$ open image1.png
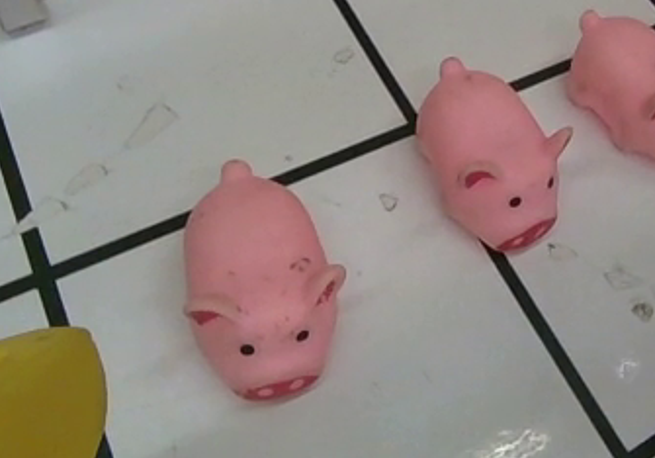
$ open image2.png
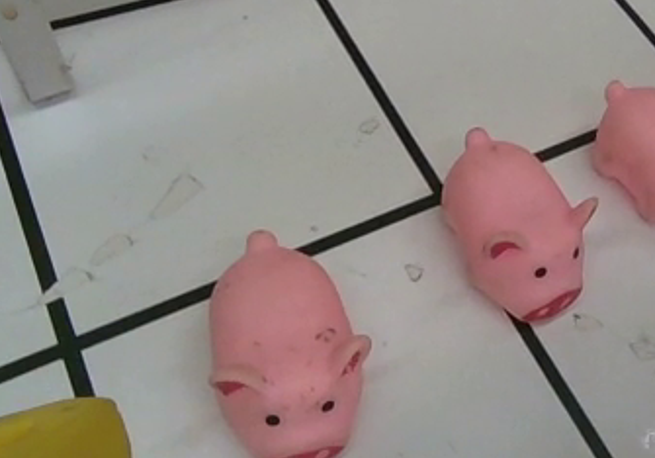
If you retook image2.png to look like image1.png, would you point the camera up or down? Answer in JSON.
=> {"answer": "down"}
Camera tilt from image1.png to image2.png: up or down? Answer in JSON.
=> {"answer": "up"}
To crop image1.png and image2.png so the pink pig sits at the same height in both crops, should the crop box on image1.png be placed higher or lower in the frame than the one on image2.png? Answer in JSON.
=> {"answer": "higher"}
